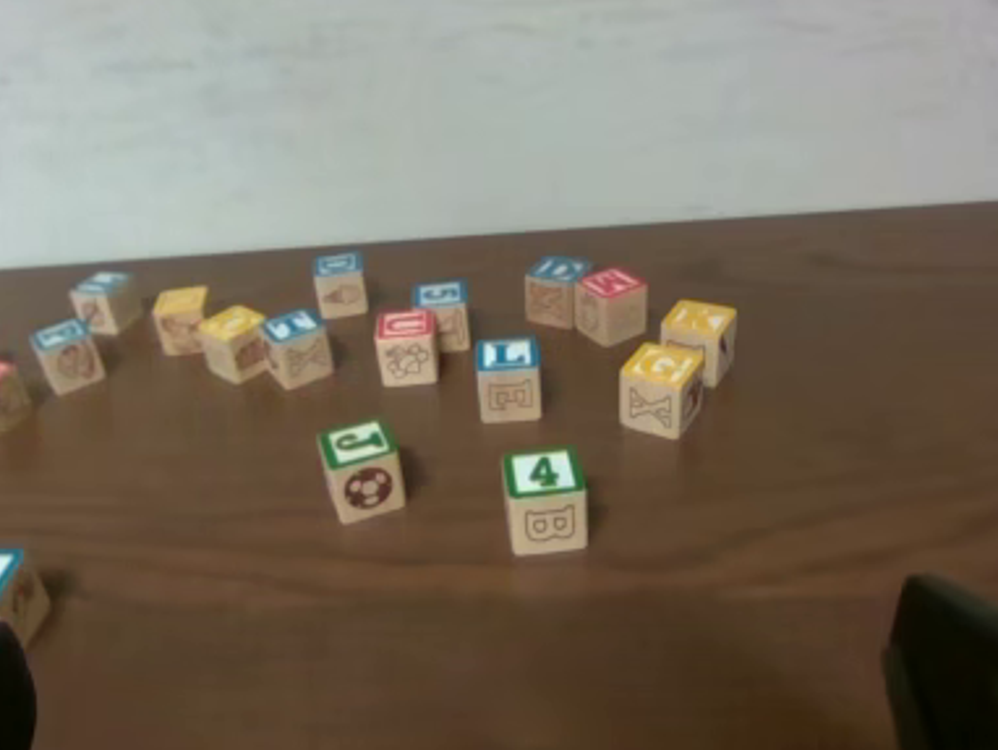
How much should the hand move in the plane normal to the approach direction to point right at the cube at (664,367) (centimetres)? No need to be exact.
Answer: 10 cm to the right and 9 cm down.
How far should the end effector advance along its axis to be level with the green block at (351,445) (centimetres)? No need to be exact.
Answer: 25 cm.
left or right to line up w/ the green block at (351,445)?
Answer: Left.
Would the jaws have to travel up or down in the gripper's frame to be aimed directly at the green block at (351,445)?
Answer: Down.
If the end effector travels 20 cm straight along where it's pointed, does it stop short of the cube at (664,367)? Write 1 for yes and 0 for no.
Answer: 1
